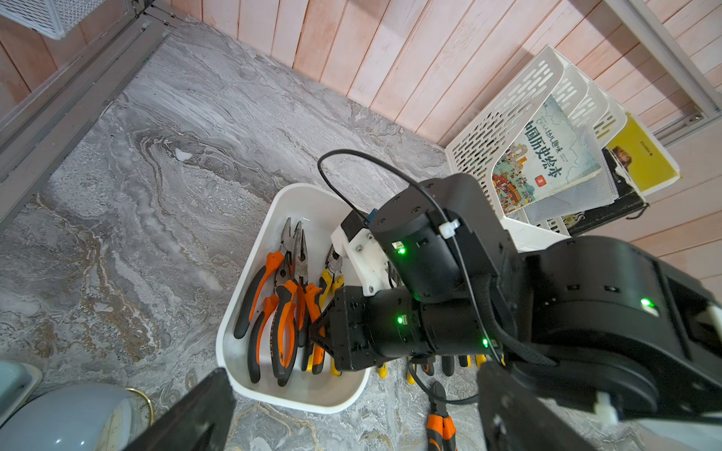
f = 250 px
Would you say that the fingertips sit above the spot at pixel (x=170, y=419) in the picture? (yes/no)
Yes.
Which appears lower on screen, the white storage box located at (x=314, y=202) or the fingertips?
The fingertips are lower in the picture.
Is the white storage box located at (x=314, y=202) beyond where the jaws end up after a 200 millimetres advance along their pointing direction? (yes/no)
Yes.
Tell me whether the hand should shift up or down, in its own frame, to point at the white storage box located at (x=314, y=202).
The gripper should go down.
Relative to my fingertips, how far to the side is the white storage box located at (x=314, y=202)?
It comes to 60 millimetres left.
